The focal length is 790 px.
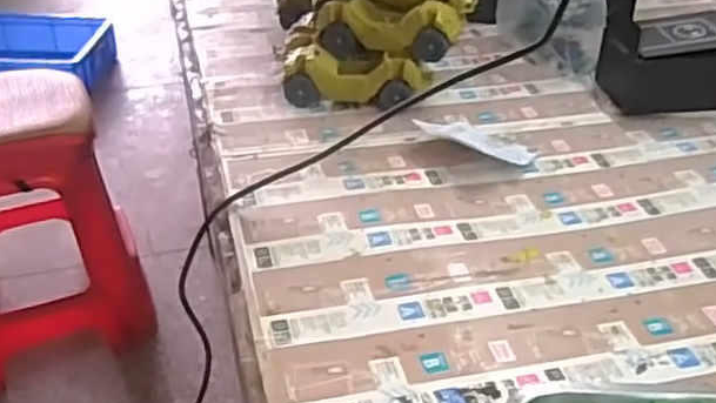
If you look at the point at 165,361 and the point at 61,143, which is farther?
the point at 165,361

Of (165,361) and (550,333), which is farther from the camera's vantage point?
(165,361)

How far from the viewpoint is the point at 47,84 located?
4.717 ft

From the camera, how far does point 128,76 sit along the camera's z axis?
8.345ft

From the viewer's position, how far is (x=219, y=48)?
1054 mm

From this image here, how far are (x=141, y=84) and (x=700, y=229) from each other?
6.823ft

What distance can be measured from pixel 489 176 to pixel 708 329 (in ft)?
0.866

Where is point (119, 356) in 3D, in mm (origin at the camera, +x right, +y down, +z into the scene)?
(-451, 293, 1502)

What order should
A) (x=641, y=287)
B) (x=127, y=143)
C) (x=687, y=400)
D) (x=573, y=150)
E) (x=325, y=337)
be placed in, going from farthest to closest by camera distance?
(x=127, y=143), (x=573, y=150), (x=641, y=287), (x=325, y=337), (x=687, y=400)

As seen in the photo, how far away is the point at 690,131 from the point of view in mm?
893

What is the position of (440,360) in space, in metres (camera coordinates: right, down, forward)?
(0.062, 0.120, 0.598)

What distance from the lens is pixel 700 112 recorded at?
3.036 feet

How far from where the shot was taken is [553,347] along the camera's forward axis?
609 mm

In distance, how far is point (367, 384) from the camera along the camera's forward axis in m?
0.574

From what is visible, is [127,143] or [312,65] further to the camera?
[127,143]

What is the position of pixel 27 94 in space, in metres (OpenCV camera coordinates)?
(-0.589, -0.191, 1.411)

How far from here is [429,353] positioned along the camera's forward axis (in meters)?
0.603

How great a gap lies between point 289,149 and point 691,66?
46.2 centimetres

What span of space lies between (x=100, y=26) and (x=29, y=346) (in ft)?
4.505

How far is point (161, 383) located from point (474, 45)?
33.97 inches

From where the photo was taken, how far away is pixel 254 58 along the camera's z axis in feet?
3.382

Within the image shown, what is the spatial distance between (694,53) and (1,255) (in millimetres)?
1521

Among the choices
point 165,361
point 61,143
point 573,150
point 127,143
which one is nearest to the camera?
point 573,150
